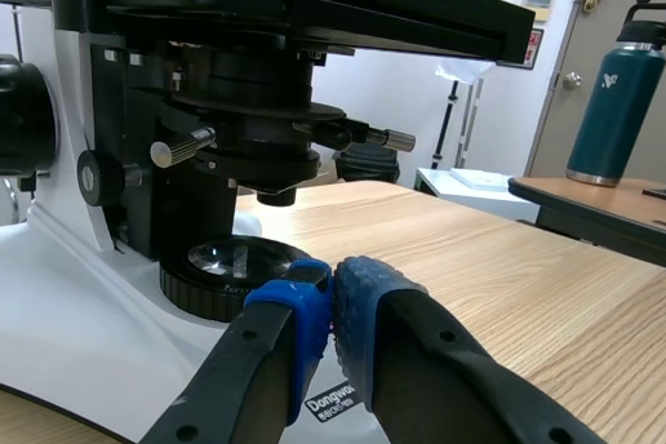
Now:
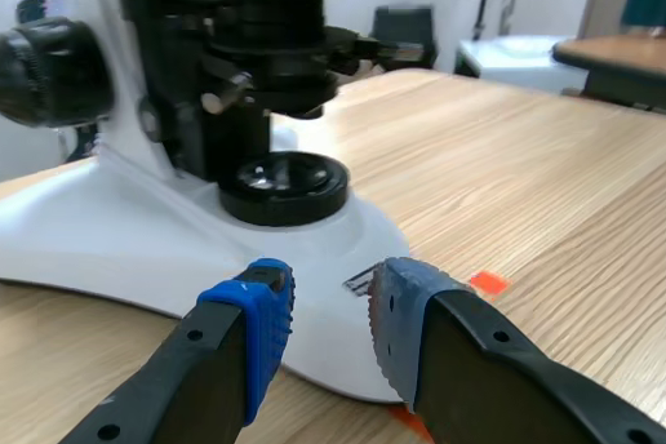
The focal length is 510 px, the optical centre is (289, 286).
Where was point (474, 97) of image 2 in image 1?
[441, 213]
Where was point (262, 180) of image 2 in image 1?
[217, 264]
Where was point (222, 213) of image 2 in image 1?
[162, 299]
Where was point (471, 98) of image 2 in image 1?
[439, 214]
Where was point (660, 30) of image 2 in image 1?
[601, 179]
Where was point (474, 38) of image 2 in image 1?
[432, 166]
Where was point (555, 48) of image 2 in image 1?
[510, 181]
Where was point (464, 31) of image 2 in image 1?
[423, 159]
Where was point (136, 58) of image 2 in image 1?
[86, 106]
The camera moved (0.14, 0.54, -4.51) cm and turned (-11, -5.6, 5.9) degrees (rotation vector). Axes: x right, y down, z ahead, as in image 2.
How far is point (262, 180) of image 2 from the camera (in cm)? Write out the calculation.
In image 1: (217, 264)
Lens distortion: small
Without the rotation = (217, 264) rotated by (11, 5.6, -5.9) degrees = (259, 170)
Shift in y = 170 - 180 = -10 px
Pixels from centre = 170 - 286 = -116 px
Depth = (focal length * move down - pixels from centre * move ahead) / shift = (510 * 0.54 - (-116) * (-4.51)) / (-10) = (275.4 - 523.16) / (-10) = -247.76 / (-10) = 24.8 cm
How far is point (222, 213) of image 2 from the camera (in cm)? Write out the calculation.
In image 1: (162, 299)
Lens distortion: small
Without the rotation = (162, 299) rotated by (11, 5.6, -5.9) degrees = (210, 212)
Shift in x = 210 - 222 = -12 px
Pixels from centre = 210 - 289 = -79 px
Depth = (focal length * move right - pixels from centre * move ahead) / shift = (510 * 0.14 - (-79) * (-4.51)) / (-12) = (71.4 - 356.29) / (-12) = -284.89 / (-12) = 23.7 cm
